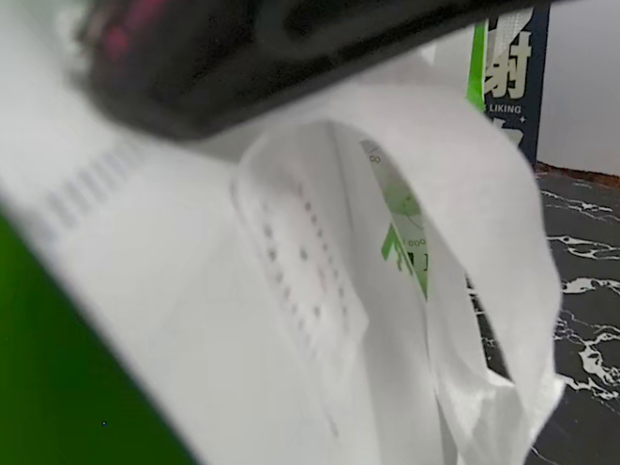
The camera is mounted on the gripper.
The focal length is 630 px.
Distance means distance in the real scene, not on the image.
Straight-line distance, the spot at pixel 613,419 to the spot at pixel 590,379: 31 mm.
In camera coordinates, the spot at pixel 603,311 has a depth of 423 mm.
Between the spot at pixel 590,379 and the spot at pixel 616,127, the lens is nearest to the spot at pixel 590,379.
The depth at the spot at pixel 595,450 is 324 mm.
The spot at pixel 606,347 appears at a camera distance of 391 mm.
Between the spot at pixel 23,145 and the spot at pixel 613,419, the more distant from the lens is the spot at pixel 613,419.
